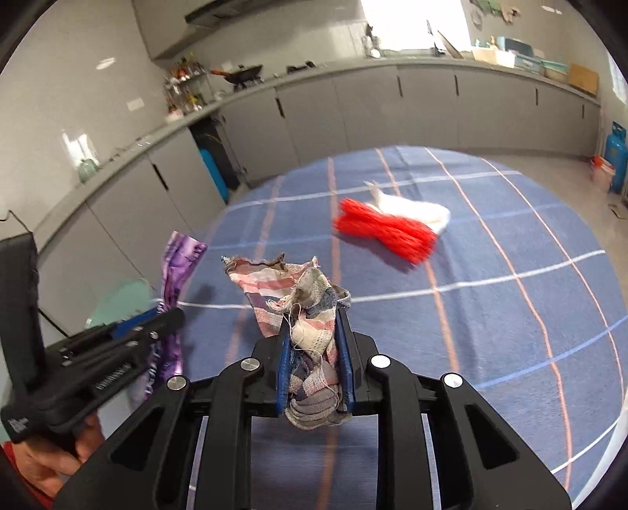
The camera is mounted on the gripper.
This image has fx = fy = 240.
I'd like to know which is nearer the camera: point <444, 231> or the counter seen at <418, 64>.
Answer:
point <444, 231>
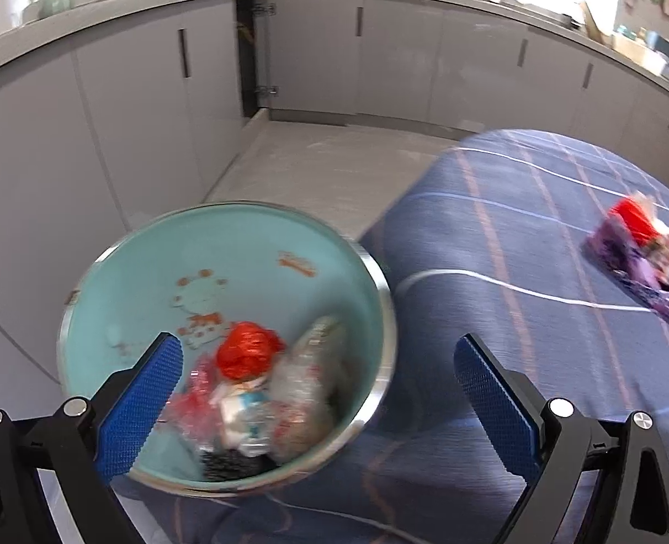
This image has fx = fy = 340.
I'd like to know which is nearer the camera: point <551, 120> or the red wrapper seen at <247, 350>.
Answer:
red wrapper seen at <247, 350>
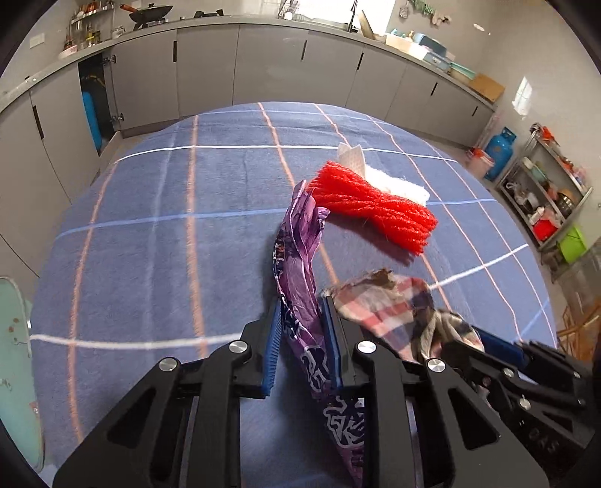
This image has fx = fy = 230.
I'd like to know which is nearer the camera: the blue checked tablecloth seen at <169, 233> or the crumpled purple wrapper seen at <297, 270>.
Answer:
crumpled purple wrapper
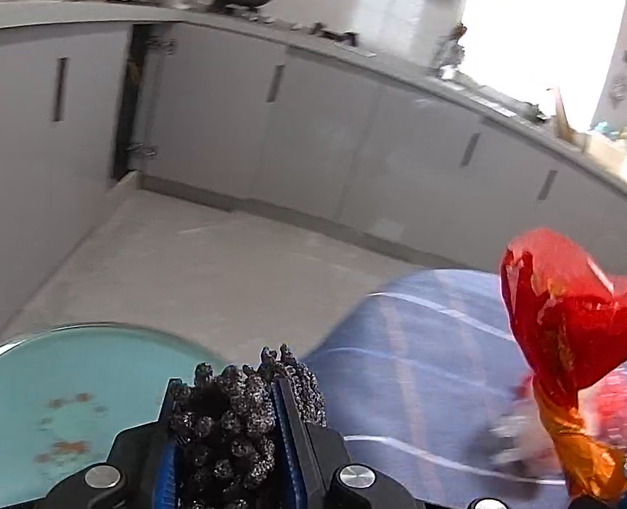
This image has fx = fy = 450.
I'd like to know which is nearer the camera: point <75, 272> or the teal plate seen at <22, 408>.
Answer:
teal plate seen at <22, 408>
